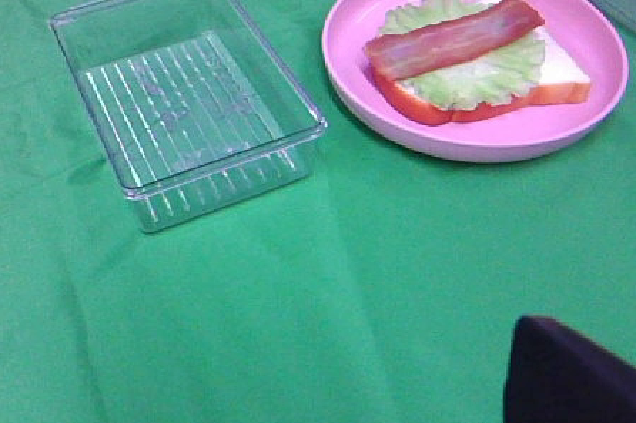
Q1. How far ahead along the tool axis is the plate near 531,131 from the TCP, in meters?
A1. about 0.356 m

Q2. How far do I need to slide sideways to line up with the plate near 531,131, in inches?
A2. right 7.8 in

